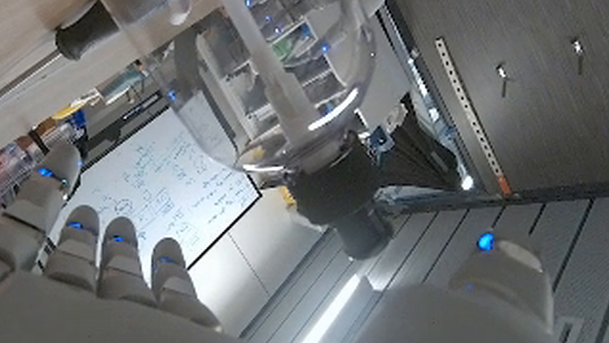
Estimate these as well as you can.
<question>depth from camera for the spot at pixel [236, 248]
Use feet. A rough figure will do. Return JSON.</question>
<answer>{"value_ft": 9}</answer>
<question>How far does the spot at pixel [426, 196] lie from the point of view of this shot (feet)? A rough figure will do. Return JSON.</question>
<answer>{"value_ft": 9}</answer>
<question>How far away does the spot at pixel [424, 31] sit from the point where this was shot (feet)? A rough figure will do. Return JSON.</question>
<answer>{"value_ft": 8}</answer>
